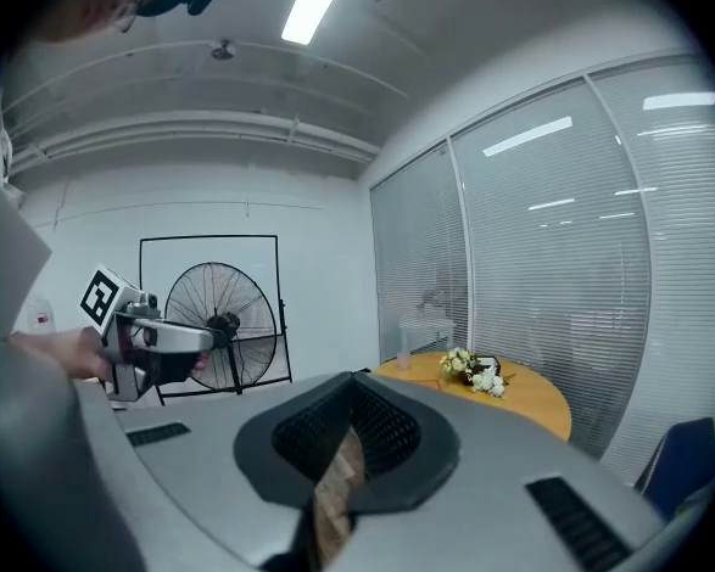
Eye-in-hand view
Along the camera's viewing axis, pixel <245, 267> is 57.8 inches out.
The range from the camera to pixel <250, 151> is 66.4 inches.
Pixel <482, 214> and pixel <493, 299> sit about 23.0 inches from each other.
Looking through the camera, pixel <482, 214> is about 42.3 inches away.
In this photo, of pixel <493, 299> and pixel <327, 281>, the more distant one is pixel <327, 281>.
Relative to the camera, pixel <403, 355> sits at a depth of 41.7 inches.
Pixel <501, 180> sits 36.1 inches from the camera.
